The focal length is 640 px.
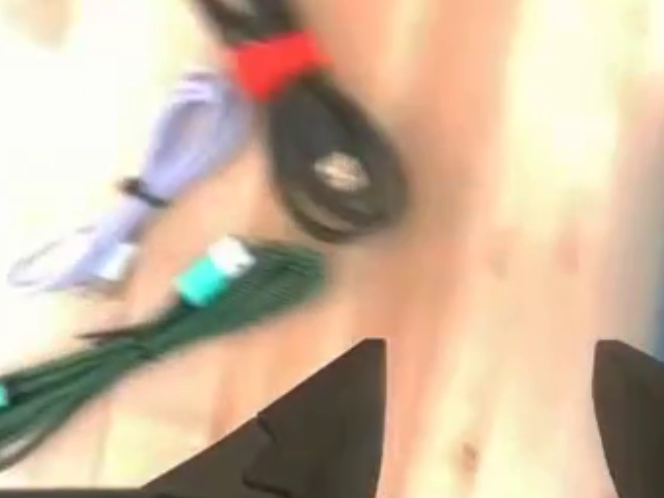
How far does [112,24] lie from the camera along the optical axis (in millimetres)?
265

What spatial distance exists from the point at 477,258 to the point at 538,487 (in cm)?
8.9

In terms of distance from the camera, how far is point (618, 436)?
89 millimetres

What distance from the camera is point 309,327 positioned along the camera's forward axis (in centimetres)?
24.9

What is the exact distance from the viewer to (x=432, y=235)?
0.23 meters

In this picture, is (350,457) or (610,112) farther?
(610,112)

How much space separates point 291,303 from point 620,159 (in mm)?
131

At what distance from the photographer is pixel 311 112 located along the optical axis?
22.4 cm

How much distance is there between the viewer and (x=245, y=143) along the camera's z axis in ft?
0.83

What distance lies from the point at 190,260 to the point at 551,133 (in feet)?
0.48

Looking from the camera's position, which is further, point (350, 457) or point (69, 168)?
point (69, 168)

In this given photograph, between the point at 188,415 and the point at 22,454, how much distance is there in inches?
2.87

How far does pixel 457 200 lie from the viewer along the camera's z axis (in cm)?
23.2

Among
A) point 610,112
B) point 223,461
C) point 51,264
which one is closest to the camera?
point 223,461

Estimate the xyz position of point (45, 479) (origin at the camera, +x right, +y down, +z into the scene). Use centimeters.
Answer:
(-11.7, 9.6, 28.3)

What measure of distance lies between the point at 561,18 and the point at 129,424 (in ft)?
0.75

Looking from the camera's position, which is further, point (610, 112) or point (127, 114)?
point (127, 114)

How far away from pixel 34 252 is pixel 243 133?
101 millimetres

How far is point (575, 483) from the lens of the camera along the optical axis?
0.22m

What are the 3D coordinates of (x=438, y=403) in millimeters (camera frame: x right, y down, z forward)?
(41, 58, 237)

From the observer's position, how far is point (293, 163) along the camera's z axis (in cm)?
22.9

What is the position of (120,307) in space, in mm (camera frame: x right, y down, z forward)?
(-83, 24, 270)

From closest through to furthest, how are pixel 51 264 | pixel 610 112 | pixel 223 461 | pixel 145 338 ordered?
pixel 223 461 < pixel 610 112 < pixel 145 338 < pixel 51 264
